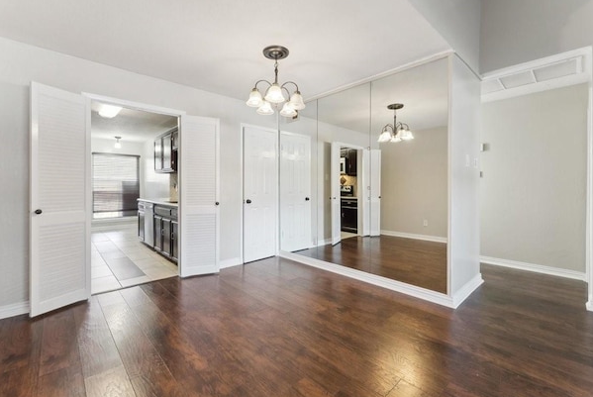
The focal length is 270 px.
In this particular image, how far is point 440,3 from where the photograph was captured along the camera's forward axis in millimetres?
2388

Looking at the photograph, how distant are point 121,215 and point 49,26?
632 cm

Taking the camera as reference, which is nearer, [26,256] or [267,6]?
[267,6]

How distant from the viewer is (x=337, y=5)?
202cm

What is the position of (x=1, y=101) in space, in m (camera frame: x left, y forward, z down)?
(2.64, 2.42, -0.87)

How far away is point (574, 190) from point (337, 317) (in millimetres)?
3576

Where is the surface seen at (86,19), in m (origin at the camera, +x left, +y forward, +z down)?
(1.70, 2.20, -1.45)

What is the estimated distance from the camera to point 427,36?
2412 millimetres

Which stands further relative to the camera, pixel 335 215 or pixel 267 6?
pixel 335 215

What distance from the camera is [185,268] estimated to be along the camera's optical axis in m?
3.56

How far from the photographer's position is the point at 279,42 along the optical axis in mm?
2515

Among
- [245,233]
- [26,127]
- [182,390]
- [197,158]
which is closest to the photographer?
[182,390]

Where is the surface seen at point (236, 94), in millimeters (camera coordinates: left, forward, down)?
(870, 3903, -1498)

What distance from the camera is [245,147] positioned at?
4.20 m

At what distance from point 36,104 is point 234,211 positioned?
2.41 m

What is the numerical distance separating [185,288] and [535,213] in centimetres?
477

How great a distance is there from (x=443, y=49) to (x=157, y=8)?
2539 millimetres

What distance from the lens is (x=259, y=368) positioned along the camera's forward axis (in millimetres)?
1763

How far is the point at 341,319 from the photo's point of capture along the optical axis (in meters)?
2.43

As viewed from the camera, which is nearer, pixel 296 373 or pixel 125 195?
pixel 296 373

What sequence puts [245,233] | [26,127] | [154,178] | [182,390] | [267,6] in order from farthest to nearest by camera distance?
[154,178] → [245,233] → [26,127] → [267,6] → [182,390]

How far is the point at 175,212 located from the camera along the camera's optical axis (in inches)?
161

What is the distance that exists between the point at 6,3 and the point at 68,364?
2647 millimetres
